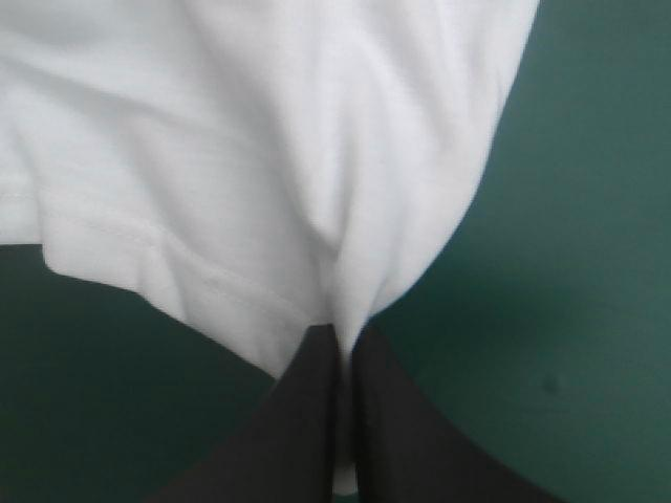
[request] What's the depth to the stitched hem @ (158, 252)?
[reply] ~5.9 in
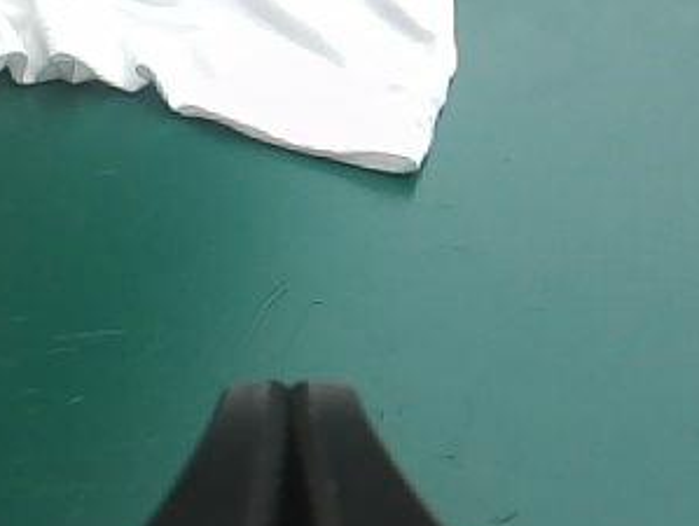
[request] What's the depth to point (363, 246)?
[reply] ~15.8 in
